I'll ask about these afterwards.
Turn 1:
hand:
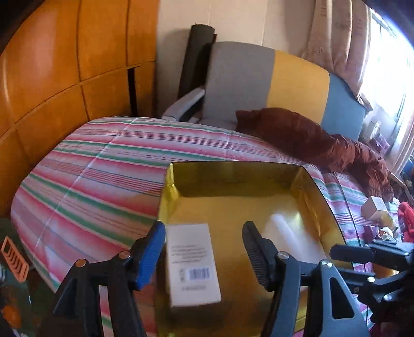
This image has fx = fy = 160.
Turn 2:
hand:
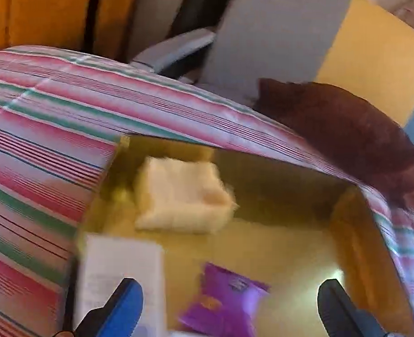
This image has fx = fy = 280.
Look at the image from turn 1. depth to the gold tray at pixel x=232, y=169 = 28.2 cm.
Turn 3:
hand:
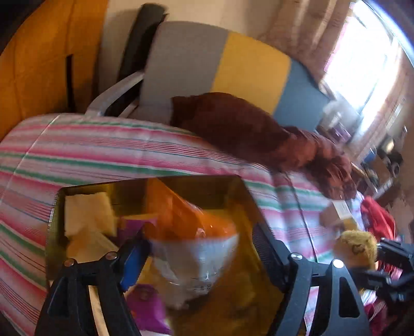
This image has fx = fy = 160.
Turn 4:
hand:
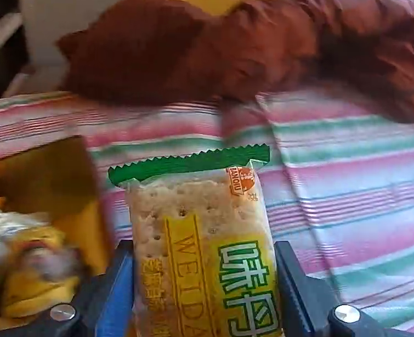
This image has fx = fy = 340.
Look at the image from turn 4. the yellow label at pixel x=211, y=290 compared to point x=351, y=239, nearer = The yellow label at pixel x=211, y=290.
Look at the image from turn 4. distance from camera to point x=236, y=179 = 11.4 cm.
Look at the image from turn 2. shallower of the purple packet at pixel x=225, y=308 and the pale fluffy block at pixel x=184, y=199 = The purple packet.
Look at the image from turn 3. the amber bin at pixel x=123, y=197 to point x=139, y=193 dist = 2.5 cm.
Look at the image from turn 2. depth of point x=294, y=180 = 30.5 cm.
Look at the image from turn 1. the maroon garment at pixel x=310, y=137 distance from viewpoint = 37.7 cm.
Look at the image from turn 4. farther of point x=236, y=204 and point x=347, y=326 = Point x=236, y=204.
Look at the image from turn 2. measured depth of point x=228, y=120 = 42.7 cm.
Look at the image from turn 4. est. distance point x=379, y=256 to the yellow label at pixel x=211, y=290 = 21.4 cm.
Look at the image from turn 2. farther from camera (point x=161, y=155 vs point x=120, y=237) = Point x=161, y=155.
